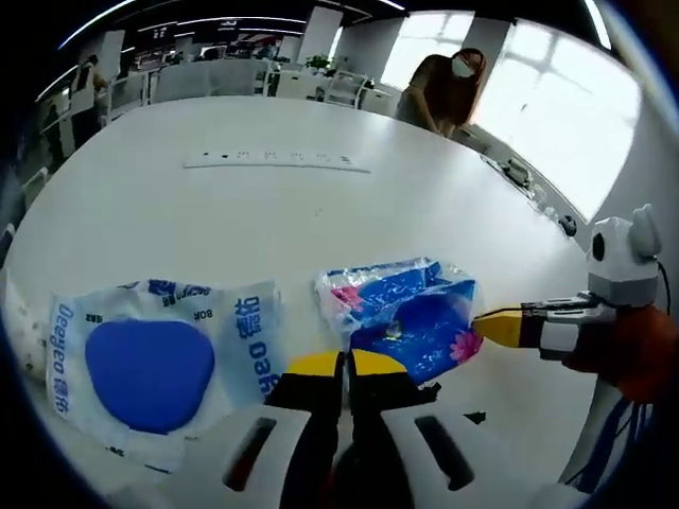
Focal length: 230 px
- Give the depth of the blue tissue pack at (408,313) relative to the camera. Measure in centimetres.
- 15.3 centimetres
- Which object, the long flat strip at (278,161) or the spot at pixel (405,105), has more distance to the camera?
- the spot at pixel (405,105)
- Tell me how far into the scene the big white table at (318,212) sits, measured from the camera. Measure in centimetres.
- 23.8 centimetres
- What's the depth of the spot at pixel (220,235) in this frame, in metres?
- 0.178 metres
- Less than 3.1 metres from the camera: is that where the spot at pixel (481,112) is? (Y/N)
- Y
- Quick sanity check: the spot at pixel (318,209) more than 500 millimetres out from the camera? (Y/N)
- N
